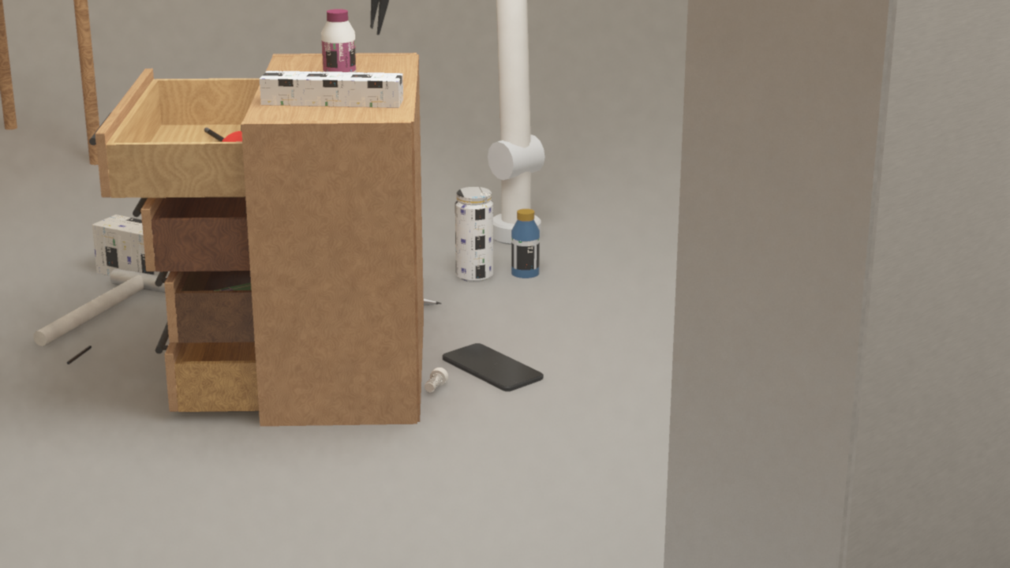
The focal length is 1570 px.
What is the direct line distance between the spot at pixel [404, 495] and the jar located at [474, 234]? 0.75 m.
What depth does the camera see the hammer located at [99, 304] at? 2.53 m.
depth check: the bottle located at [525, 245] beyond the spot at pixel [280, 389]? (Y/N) Y.
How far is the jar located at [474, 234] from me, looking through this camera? 2.64 m.
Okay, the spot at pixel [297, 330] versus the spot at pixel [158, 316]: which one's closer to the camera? The spot at pixel [297, 330].
